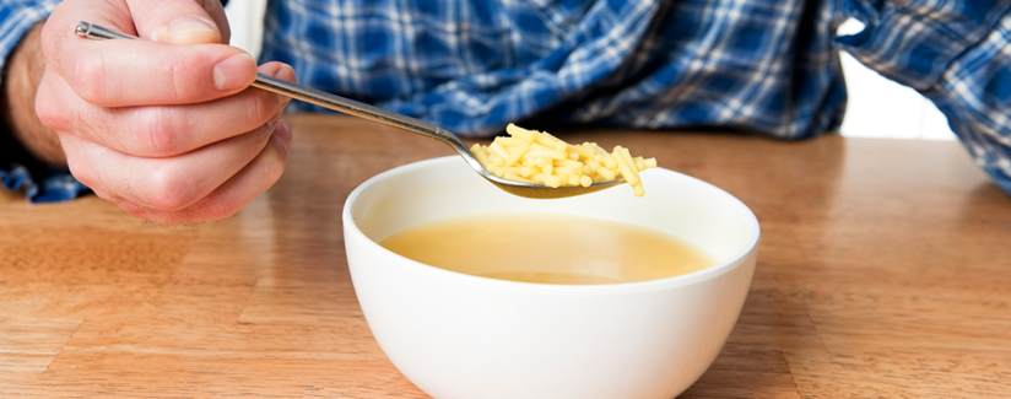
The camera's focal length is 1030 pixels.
With the metal spoon @ (392,120) set to zero depth, pixel (810,281) sits at 8.3 cm.
The z-distance from the camera to the bowl rim is 30.5 cm.
The depth of pixel (858,275) exceeds that of pixel (115,1) by 7.1 cm.
From where the picture was taken, pixel (177,329) is about 40.1 cm away.
